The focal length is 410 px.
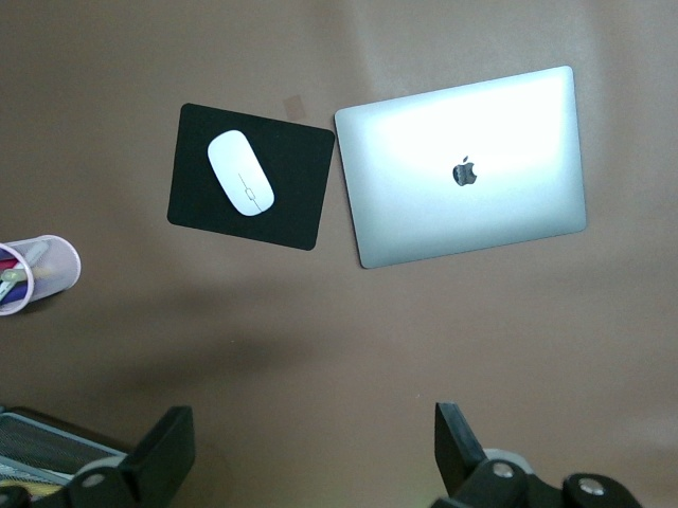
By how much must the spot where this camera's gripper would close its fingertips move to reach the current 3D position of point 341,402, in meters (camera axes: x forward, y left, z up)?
(0.433, -0.009, -0.148)

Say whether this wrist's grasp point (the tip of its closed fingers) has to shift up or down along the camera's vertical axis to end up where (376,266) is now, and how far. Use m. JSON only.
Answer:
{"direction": "up", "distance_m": 0.052}

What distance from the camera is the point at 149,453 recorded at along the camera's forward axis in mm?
117

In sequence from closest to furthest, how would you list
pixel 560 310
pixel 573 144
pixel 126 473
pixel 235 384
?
pixel 126 473
pixel 573 144
pixel 560 310
pixel 235 384

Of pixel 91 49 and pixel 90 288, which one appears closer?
pixel 91 49

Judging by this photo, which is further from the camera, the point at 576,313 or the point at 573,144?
the point at 576,313

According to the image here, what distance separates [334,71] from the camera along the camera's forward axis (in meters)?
0.521

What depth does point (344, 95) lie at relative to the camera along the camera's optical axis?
20.69 inches

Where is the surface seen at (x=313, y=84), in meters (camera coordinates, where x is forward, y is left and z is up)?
(0.524, 0.038, 0.224)

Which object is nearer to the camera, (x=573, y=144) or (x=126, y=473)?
(x=126, y=473)

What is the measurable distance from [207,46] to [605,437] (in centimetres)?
77.3

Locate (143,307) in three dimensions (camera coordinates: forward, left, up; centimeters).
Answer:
(58.4, 28.4, -7.0)

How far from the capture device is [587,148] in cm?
52.5

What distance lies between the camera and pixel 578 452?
1.956ft

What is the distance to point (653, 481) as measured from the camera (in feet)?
1.964

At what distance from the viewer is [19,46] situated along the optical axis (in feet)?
1.739

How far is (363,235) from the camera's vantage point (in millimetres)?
549

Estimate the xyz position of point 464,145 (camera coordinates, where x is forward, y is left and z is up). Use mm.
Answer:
(524, -156, 145)

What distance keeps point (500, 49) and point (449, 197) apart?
0.632ft

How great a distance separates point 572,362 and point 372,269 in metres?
0.313

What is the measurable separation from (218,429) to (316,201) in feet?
1.212

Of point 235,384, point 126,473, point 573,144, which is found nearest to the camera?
point 126,473

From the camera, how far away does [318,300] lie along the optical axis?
1.879 feet

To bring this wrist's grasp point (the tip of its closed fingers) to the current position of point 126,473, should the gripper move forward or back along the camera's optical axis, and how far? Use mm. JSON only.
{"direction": "back", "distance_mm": 53}

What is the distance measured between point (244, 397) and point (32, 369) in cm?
32.1

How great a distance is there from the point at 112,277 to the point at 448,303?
1.553 feet

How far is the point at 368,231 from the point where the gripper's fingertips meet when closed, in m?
0.399
